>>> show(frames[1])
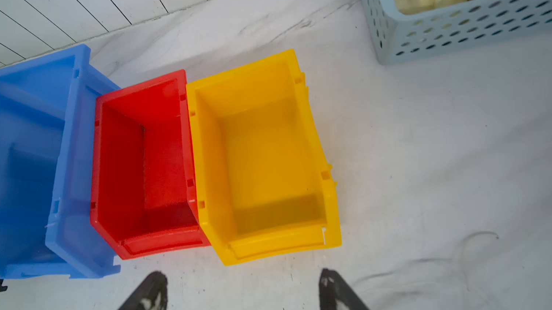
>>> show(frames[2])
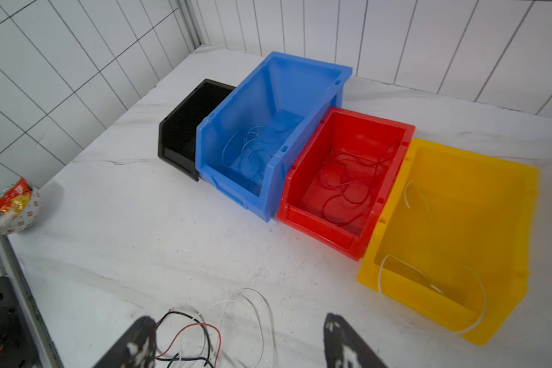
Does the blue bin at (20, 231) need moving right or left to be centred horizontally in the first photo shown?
Right.
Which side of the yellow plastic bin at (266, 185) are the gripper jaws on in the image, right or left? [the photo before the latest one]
Left.
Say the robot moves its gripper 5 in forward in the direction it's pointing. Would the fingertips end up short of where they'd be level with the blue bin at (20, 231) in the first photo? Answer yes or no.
Yes.
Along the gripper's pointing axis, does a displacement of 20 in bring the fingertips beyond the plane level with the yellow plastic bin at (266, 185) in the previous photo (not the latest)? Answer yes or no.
Yes.
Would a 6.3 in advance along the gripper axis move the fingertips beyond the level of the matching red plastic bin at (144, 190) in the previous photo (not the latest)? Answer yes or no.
No.
